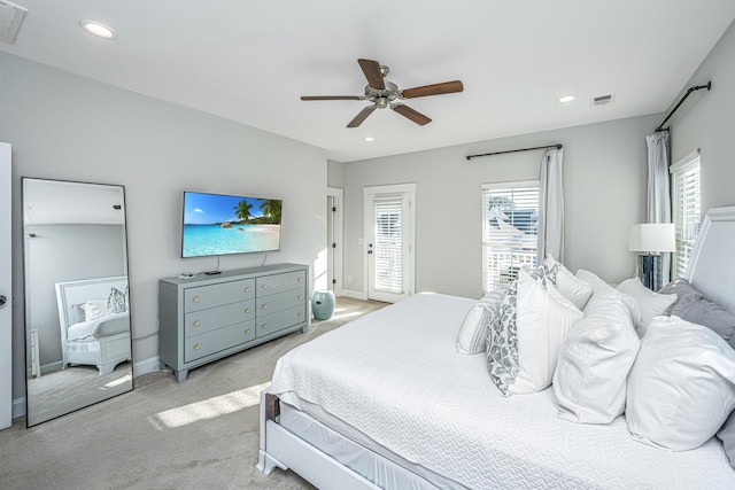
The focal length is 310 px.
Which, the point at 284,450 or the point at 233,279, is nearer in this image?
the point at 284,450

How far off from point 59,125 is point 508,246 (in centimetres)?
475

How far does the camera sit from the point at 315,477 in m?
1.56

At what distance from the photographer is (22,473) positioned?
5.71 ft

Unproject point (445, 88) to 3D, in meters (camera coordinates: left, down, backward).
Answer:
(-0.51, -1.03, -2.07)

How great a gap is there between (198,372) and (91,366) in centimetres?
78

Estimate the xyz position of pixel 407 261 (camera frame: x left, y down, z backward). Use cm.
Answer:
(-66, 27, -520)

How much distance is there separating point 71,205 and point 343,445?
2646mm

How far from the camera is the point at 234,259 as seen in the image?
11.8ft

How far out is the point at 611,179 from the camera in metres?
3.59

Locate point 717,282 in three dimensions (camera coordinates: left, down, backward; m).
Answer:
(-1.87, 0.20, -1.68)

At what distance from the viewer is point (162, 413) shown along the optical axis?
7.54 ft

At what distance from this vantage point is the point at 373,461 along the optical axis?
54.2 inches

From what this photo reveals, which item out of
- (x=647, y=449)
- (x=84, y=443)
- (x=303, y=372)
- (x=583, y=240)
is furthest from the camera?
(x=583, y=240)

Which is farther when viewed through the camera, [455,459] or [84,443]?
[84,443]

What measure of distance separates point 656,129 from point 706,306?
9.21ft

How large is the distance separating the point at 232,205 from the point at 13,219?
1606 mm

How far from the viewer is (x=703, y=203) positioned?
2273 mm

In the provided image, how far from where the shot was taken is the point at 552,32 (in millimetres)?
1958

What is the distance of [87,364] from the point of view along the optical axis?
8.02ft

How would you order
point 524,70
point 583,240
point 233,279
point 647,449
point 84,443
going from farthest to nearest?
point 583,240 > point 233,279 > point 524,70 > point 84,443 > point 647,449

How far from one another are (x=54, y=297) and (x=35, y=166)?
3.18ft

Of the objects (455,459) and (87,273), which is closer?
(455,459)
